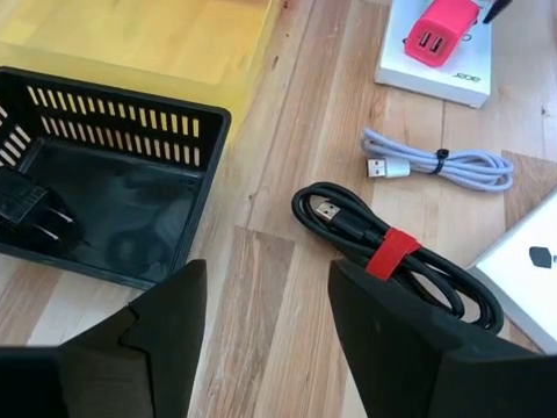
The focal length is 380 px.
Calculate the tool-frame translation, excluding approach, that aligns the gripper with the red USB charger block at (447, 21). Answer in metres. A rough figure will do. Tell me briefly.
You'd move 0.14 meters right and 0.09 meters up.
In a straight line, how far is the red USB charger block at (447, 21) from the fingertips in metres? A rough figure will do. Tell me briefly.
About 0.26 meters straight-line.
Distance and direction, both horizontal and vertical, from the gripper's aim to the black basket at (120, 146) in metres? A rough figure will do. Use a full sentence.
Move 0.09 meters left and 0.01 meters up to align with the black basket at (120, 146).
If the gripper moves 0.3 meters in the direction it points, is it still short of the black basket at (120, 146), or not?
No
